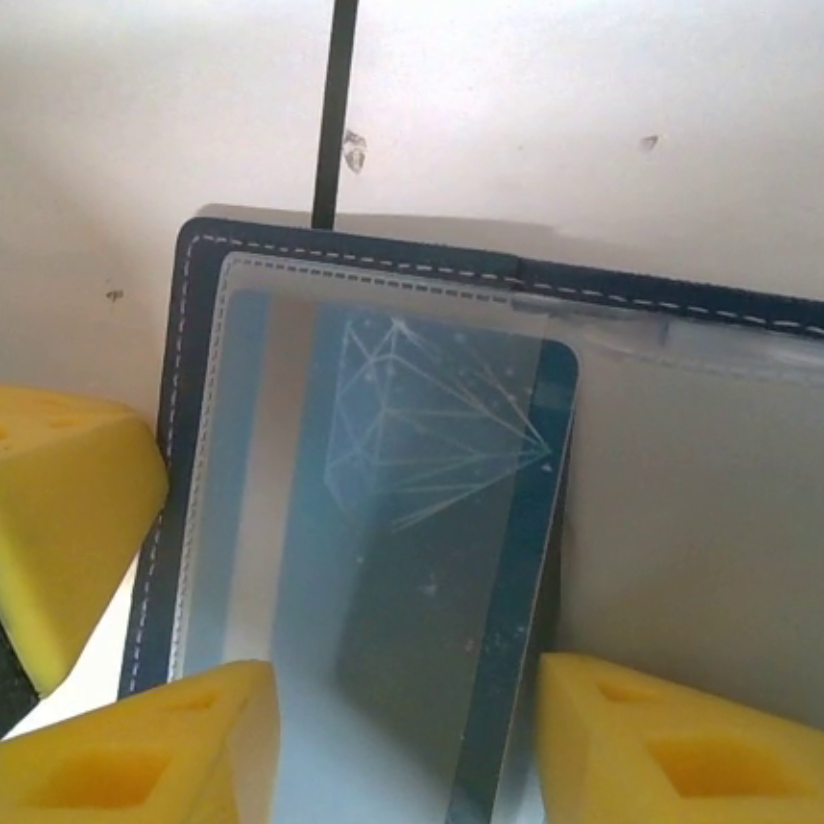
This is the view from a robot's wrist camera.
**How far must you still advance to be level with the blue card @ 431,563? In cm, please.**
1.1 cm

